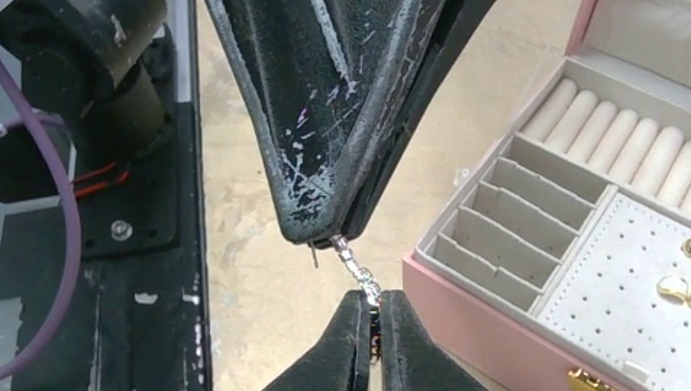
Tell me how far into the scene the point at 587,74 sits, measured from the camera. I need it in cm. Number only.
37.4
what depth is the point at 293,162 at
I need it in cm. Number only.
13.7
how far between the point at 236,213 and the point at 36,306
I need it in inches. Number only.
5.3
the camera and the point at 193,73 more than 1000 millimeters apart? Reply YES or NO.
NO
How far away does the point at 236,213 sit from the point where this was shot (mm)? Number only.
432
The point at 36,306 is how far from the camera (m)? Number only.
0.393
